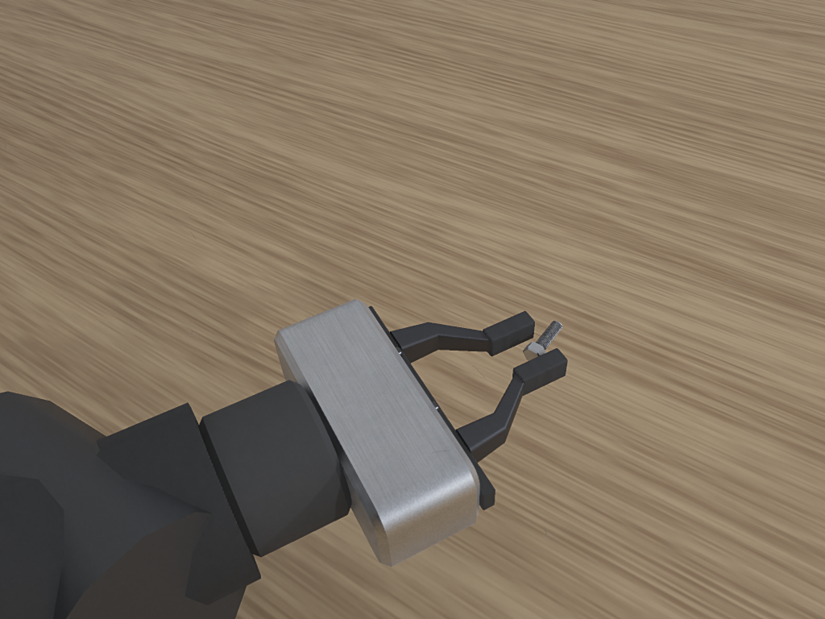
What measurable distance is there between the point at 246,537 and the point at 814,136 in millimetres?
688

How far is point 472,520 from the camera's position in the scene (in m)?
0.32

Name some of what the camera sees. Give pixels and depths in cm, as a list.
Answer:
- bolt [543,342]: 36.4 cm

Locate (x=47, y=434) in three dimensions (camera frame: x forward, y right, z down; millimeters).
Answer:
(300, -141, 48)

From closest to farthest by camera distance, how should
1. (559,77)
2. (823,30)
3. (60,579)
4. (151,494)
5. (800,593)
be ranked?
(60,579) < (151,494) < (800,593) < (559,77) < (823,30)

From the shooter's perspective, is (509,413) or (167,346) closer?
(509,413)

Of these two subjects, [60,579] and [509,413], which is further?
[509,413]

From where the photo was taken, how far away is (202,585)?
0.947 feet

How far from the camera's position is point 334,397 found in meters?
0.33

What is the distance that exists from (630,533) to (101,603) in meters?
0.26

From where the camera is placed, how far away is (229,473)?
0.967 ft

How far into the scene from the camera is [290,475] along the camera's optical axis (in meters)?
0.30

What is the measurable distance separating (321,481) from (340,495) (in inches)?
0.45

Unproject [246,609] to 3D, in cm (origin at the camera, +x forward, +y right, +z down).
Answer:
(36.6, -7.9, 14.2)

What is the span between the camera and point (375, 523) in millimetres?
290

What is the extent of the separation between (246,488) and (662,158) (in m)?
0.56

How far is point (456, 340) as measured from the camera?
0.37m

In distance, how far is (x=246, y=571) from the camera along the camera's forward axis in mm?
297
